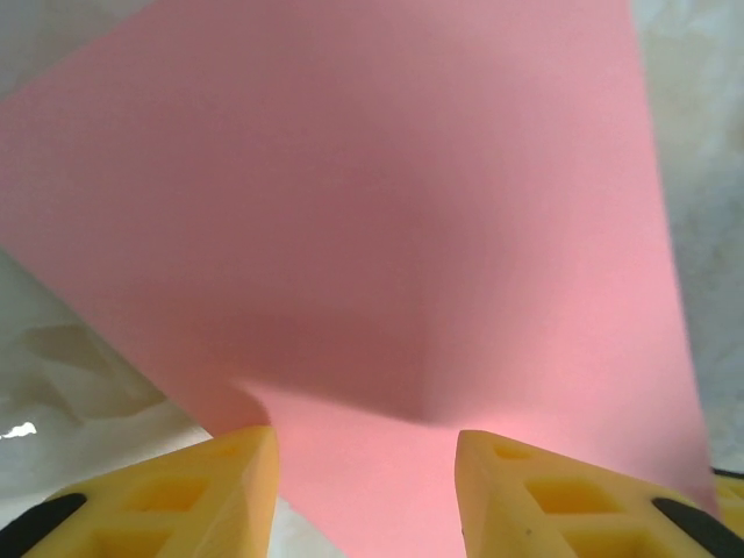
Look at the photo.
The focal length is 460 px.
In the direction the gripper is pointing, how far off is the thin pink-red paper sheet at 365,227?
Approximately 2.5 cm.
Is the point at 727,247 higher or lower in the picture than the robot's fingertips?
Higher.
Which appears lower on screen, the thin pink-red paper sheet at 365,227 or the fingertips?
The fingertips.
